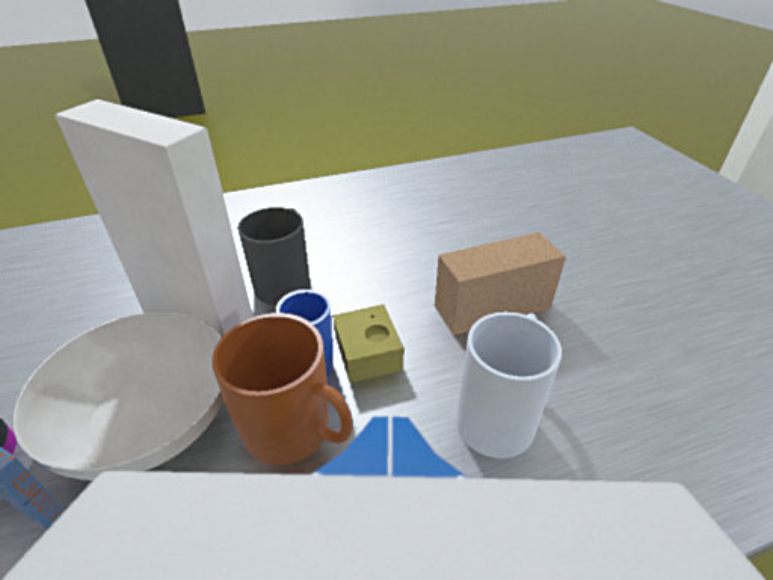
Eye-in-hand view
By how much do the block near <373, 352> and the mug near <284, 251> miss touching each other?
0.076 meters.

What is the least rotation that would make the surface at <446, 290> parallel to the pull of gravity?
0°.

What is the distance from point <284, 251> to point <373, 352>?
0.151 meters.

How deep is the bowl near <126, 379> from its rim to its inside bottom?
0.051 meters.

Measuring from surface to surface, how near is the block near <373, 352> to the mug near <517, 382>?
0.067 meters.

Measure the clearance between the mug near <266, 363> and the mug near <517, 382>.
0.095 meters.

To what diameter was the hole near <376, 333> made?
0.025 meters.

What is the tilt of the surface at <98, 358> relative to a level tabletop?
54°.

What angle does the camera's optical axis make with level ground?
41°.

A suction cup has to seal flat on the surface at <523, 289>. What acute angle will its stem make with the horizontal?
0°.

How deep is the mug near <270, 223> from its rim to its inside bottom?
0.080 meters.

